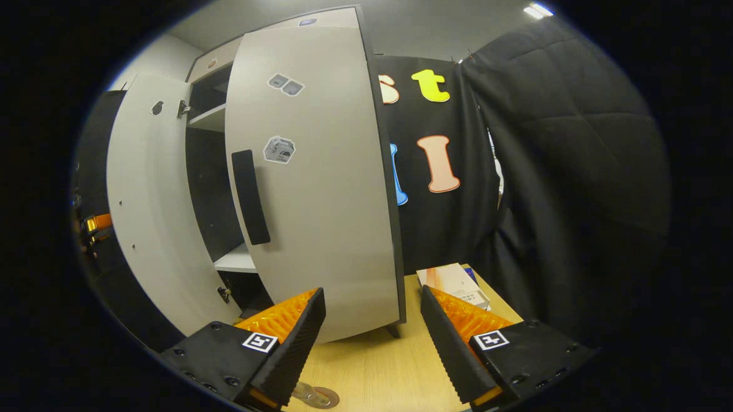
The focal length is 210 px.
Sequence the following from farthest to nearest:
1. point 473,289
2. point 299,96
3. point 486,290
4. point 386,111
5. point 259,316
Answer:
point 386,111 → point 486,290 → point 473,289 → point 299,96 → point 259,316

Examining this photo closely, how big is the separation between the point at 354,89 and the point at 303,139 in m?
0.144

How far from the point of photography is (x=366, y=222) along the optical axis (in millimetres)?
372

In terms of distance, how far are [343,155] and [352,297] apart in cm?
33.6

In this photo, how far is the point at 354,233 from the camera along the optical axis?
0.372 meters

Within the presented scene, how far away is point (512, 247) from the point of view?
79.6 cm

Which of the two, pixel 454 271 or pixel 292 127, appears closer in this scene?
pixel 292 127

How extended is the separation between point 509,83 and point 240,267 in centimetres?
128.7

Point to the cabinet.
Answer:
(220, 164)

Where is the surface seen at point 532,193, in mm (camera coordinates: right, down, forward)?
(705, -60, 636)

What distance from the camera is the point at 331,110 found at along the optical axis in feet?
1.034

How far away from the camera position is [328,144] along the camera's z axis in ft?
1.077

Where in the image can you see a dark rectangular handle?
(250, 196)

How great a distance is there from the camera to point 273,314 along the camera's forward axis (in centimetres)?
9.5

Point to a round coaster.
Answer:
(314, 394)

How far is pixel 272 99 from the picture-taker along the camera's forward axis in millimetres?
284

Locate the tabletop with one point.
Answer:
[376,377]

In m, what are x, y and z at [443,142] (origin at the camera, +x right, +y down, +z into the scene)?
(0.388, -0.365, 0.912)

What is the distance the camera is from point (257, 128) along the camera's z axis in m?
0.289

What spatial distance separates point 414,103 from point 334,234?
35.18 inches

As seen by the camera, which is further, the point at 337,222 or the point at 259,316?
the point at 337,222
